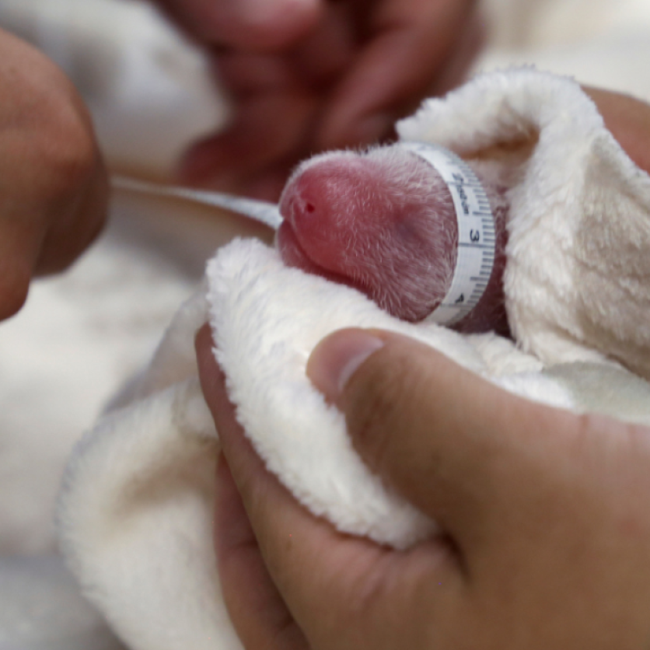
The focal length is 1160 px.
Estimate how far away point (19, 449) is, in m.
0.273
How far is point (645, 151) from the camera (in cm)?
20.3
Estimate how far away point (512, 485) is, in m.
0.145
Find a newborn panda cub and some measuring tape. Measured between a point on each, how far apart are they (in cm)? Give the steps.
Newborn panda cub: at (388, 231), depth ~ 18.2 cm
Measuring tape: at (467, 232), depth ~ 18.3 cm
Offset across the image ~ 1.3 cm
Depth offset = 18.3 - 18.2 = 0.1 cm
Total distance = sqrt(offset across the image**2 + depth offset**2) = sqrt(1.3**2 + 0.1**2) = 1.3 cm
